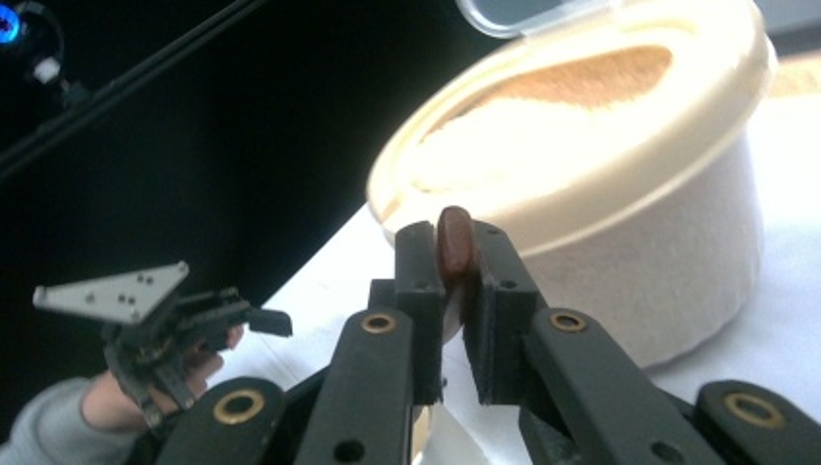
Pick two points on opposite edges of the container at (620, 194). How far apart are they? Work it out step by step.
True size ≈ 19.1 cm
Edge pixels: (465, 69), (756, 211)
Apparent size = sqrt((756 - 465)^2 + (211 - 69)^2) = 324 px
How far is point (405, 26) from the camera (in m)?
1.399
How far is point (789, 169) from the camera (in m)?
0.277
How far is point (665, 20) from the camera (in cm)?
19.3
